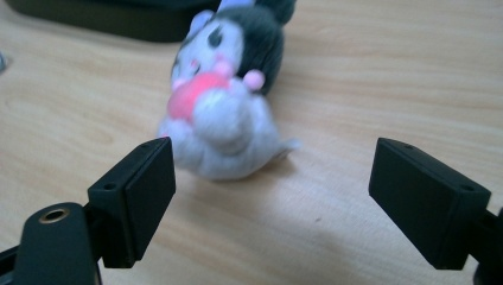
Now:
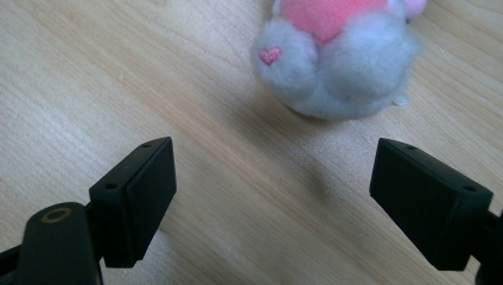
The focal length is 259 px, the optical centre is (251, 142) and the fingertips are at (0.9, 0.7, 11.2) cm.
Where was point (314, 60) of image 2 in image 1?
[191, 133]
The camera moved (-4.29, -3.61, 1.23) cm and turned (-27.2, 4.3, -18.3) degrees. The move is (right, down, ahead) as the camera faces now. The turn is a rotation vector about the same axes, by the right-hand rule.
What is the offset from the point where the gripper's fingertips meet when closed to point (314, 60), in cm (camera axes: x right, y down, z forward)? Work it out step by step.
Same point in image 1: (191, 133)
Lens distortion: small
Without the rotation = (191, 133) rotated by (27.2, -4.3, 18.3) degrees = (188, -30)
Parallax in x = 188 − 314 = -126 px
Pixels from centre = 188 − 251 = -63 px
Depth = (focal length × move right − pixels from centre × move ahead) / parallax = (259 × (-4.29) − (-63) × 1.23) / (-126) = (-1111.11 − (-77.49)) / (-126) = -1033.62 / (-126) = 8.2 cm
Right of the camera = (x − centre x) × depth / focal length = (314 − 251) × 8.2 / 259 = 2.0 cm
Down from the camera = (y − centre y) × depth / focal length = (60 − 142) × 8.2 / 259 = -2.6 cm
Offset = (right, down, depth) − fingertips = (2.0, -2.6, 8.2) − (0.9, 0.7, 11.2) = (1.1, -3.3, -3.0) cm
Is that point where the fingertips would close? no
